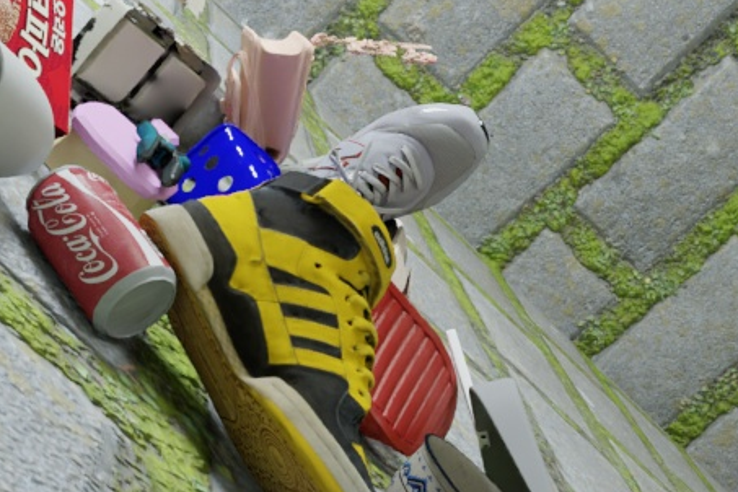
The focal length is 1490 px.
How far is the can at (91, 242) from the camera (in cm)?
84.2
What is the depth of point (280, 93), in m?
1.23
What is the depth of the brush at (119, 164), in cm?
110.7
